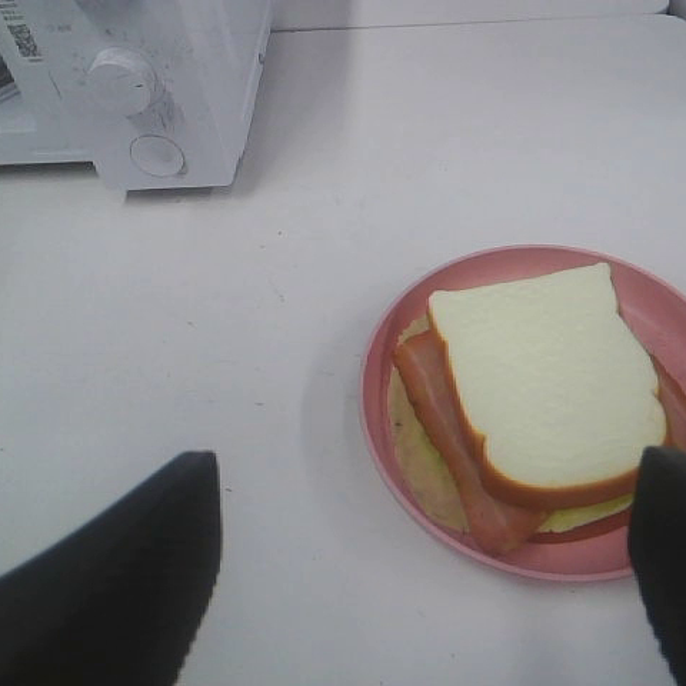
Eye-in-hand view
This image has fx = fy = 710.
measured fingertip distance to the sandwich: 241 millimeters
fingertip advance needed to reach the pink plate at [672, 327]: 288 millimeters
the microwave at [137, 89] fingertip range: 402 millimeters
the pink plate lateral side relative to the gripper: right
